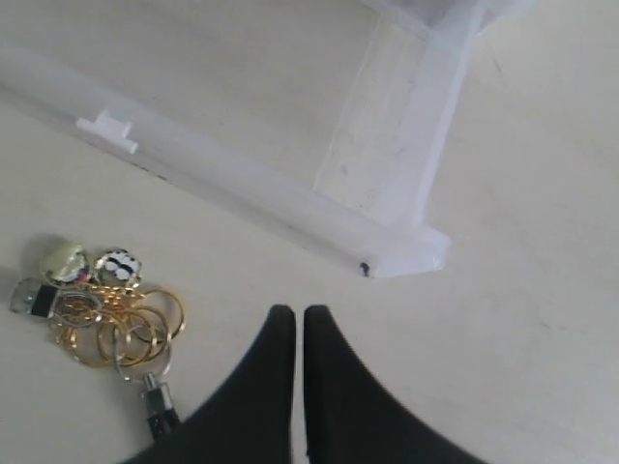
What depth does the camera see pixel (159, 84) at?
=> Pixel (159, 84) sits about 29.4 centimeters away.
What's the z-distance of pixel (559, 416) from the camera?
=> 32.7 centimeters from the camera.
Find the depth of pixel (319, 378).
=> Roughly 8.7 centimeters from the viewpoint.
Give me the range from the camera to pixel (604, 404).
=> Roughly 34.0 centimeters.
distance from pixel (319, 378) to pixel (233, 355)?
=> Straight line: 19.6 centimeters.
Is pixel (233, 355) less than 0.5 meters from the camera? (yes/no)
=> yes
